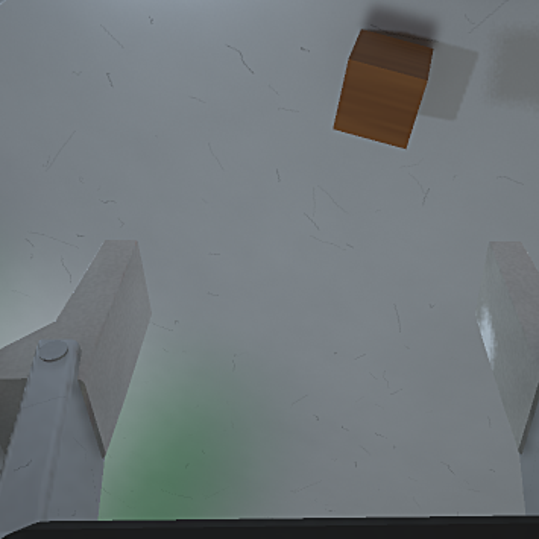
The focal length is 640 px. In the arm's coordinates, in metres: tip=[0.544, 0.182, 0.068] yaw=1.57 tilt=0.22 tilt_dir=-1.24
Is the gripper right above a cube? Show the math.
Cube: pixel (383, 88)
Where the gripper would land: (375, 87)
Offset right in the image ≈ 0.003 m
Offset up in the image ≈ 0.000 m
Image right, in the arm's axes = (cos(yaw), sin(yaw)) = (cos(1.57), sin(1.57)) = (0.001, 1.000)
Image up, in the arm's axes = (-sin(yaw), cos(yaw)) = (-1.000, 0.001)
Move = offset right * image right + offset up * image up = 0.003 * (0.001, 1.000) + 0.000 * (-1.000, 0.001) = (0.000, 0.003) m
Target = tip + move = (0.544, 0.182) + (0.000, 0.003) = (0.544, 0.185) m
Length of the move = sqrt(0.000^2 + 0.003^2) = 0.003 m
Lined up (within 0.02 m)? 0.003 < 0.02, so yes
